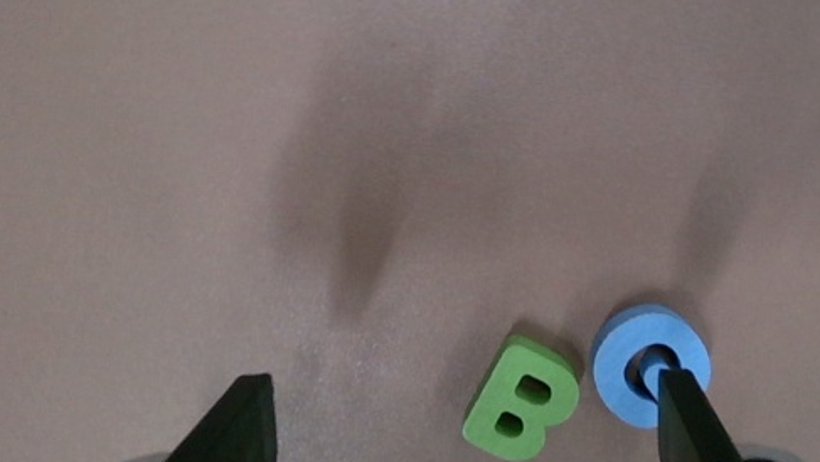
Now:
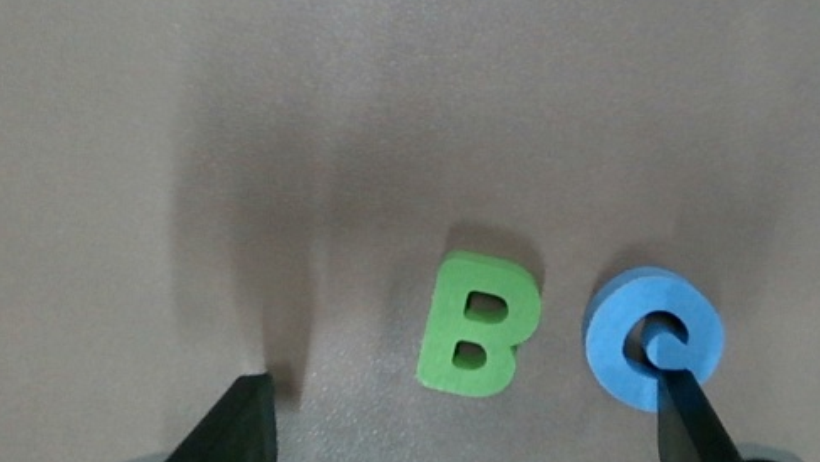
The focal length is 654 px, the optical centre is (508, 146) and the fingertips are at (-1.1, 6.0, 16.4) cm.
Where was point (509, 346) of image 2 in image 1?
[544, 425]
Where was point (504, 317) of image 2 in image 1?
[546, 401]
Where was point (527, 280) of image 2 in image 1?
[571, 374]
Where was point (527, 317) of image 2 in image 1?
[565, 406]
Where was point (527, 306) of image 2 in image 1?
[567, 396]
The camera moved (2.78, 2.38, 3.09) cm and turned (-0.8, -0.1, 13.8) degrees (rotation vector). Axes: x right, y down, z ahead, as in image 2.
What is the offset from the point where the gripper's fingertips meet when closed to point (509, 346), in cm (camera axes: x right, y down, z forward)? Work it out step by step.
Same point in image 1: (544, 425)
Lens distortion: small
Without the rotation = (544, 425) rotated by (0.8, 0.1, -13.8) degrees = (609, 398)
Disparity in x = 609 - 509 = 100 px
Pixels from centre = 609 - 508 = 101 px
Depth = (focal length · move right - pixels from centre · move ahead) / disparity = (654 · 2.78 - 101 · 3.09) / 100 = (1818.12 - 312.09) / 100 = 1506.03 / 100 = 15.1 cm
Right of the camera = (x - centre x) · depth / focal length = (509 - 508) · 15.1 / 654 = 0.0 cm
Down from the camera = (y - centre y) · depth / focal length = (346 - 146) · 15.1 / 654 = 4.6 cm
From the fingertips = (right, down, depth) - fingertips = (0.0, 4.6, 15.1) - (-1.1, 6.0, 16.4) = (1.1, -1.4, -1.3) cm
Between the fingers? maybe
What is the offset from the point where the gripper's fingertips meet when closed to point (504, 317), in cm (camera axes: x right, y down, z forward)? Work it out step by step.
Same point in image 1: (546, 401)
Lens distortion: small
Without the rotation = (546, 401) rotated by (0.8, 0.1, -13.8) degrees = (605, 374)
Disparity in x = 605 - 504 = 101 px
Pixels from centre = 605 - 508 = 97 px
Depth = (focal length · move right - pixels from centre · move ahead) / disparity = (654 · 2.78 - 97 · 3.09) / 101 = (1818.12 - 299.73) / 101 = 1518.39 / 101 = 15.0 cm
Right of the camera = (x - centre x) · depth / focal length = (504 - 508) · 15.0 / 654 = -0.1 cm
Down from the camera = (y - centre y) · depth / focal length = (317 - 146) · 15.0 / 654 = 3.9 cm
From the fingertips = (right, down, depth) - fingertips = (-0.1, 3.9, 15.0) - (-1.1, 6.0, 16.4) = (1.0, -2.1, -1.4) cm
Between the fingers? no
